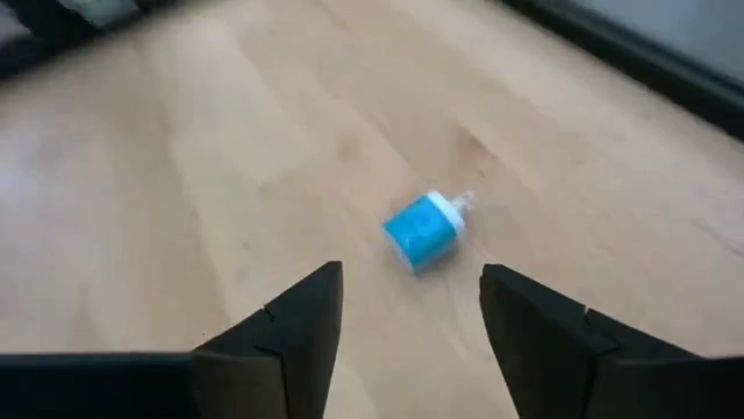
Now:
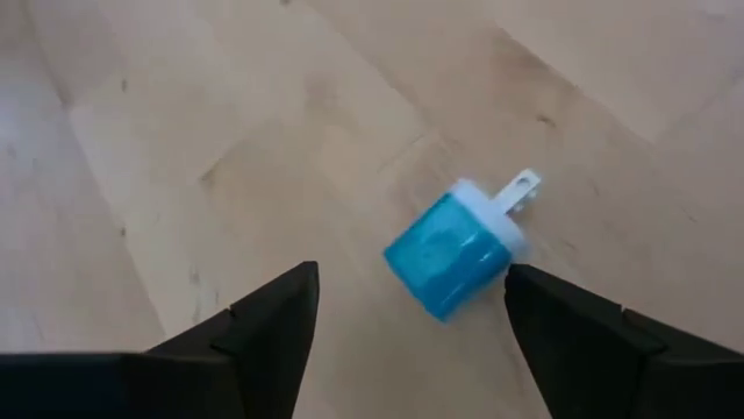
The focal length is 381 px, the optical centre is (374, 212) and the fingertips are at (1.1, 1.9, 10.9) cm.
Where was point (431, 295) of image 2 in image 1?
[411, 246]
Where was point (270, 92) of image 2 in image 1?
[313, 141]
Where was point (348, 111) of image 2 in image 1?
[363, 157]
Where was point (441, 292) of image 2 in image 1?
[417, 245]
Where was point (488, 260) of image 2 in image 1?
[443, 230]
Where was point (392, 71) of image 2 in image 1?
[393, 139]
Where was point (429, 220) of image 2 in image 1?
[414, 209]
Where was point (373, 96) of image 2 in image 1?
[380, 151]
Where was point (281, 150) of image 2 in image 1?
[317, 175]
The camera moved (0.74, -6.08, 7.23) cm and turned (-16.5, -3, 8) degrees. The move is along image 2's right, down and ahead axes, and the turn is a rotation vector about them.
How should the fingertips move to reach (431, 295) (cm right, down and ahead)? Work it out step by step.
Same point in image 1: (411, 246)
Lens distortion: small
With the camera's turn undone = (411, 246) rotated by (16.5, 3, -8) degrees = (429, 128)
Parallax in y = 128 - 295 = -167 px
Pixels from centre = 128 - 212 = -84 px
Depth = (focal length * move down - pixels from centre * move ahead) / parallax = (381 * (-6.08) - (-84) * 7.23) / (-167) = (-2316.48 - (-607.32)) / (-167) = -1709.16 / (-167) = 10.2 cm
Right of the camera = (x - centre x) * depth / focal length = (431 - 374) * 10.2 / 381 = 1.5 cm
Down from the camera = (y - centre y) * depth / focal length = (295 - 212) * 10.2 / 381 = 2.2 cm
Offset = (right, down, depth) - fingertips = (1.5, 2.2, 10.2) - (1.1, 1.9, 10.9) = (0.4, 0.3, -0.7) cm
Between the fingers? yes
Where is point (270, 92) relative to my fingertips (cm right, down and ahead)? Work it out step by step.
Same point in image 1: (313, 141)
Lens distortion: small
With the camera's turn undone = (313, 141) rotated by (16.5, 3, -8) degrees = (310, 28)
Parallax in y = 28 - 92 = -64 px
Pixels from centre = 28 - 212 = -184 px
Depth = (focal length * move down - pixels from centre * move ahead) / parallax = (381 * (-6.08) - (-184) * 7.23) / (-64) = (-2316.48 - (-1330.32)) / (-64) = -986.16 / (-64) = 15.4 cm
Right of the camera = (x - centre x) * depth / focal length = (270 - 374) * 15.4 / 381 = -4.2 cm
Down from the camera = (y - centre y) * depth / focal length = (92 - 212) * 15.4 / 381 = -4.9 cm
Offset = (right, down, depth) - fingertips = (-4.2, -4.9, 15.4) - (1.1, 1.9, 10.9) = (-5.3, -6.8, 4.5) cm
Between the fingers? no
